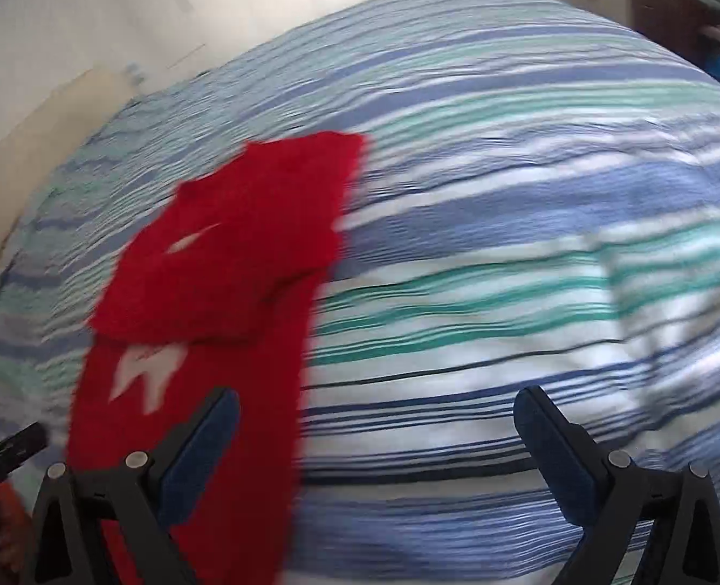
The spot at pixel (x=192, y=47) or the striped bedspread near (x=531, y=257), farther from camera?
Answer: the spot at pixel (x=192, y=47)
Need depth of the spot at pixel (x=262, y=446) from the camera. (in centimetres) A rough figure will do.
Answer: 17 cm
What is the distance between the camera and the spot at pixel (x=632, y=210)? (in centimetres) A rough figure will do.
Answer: 16 cm
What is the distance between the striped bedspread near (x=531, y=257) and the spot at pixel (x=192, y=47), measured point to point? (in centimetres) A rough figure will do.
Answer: 251 cm
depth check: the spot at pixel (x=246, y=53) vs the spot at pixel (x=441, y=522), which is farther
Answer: the spot at pixel (x=246, y=53)
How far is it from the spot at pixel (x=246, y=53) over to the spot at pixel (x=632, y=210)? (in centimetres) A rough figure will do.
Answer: 151 cm
